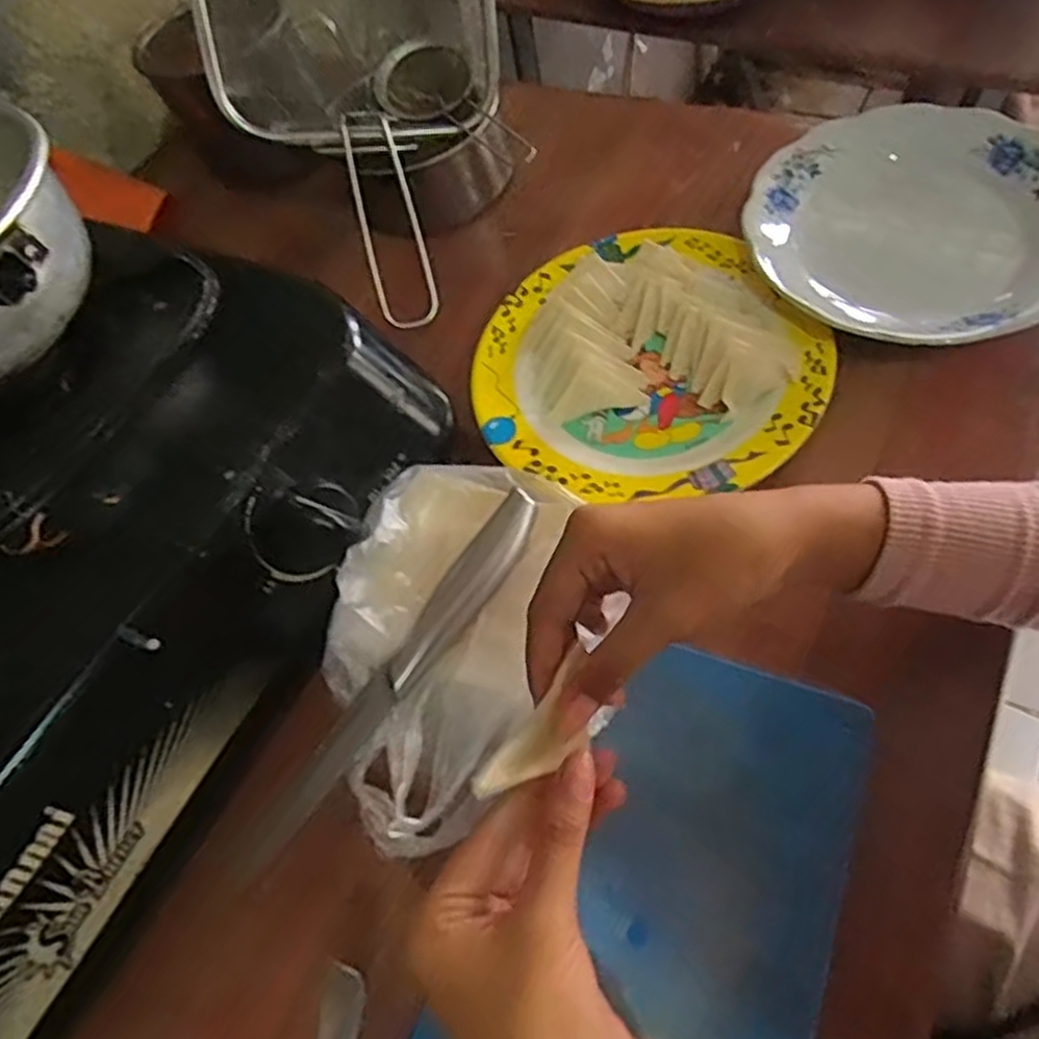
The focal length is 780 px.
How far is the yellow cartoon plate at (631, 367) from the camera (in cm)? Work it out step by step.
Edges: (471, 365), (837, 365)
True span ≈ 22.6 cm
Span in the image = 837 - 471 = 366 px
Depth = focal length · true span / span in the image = 780 · 22.6 / 366 = 48.2 cm
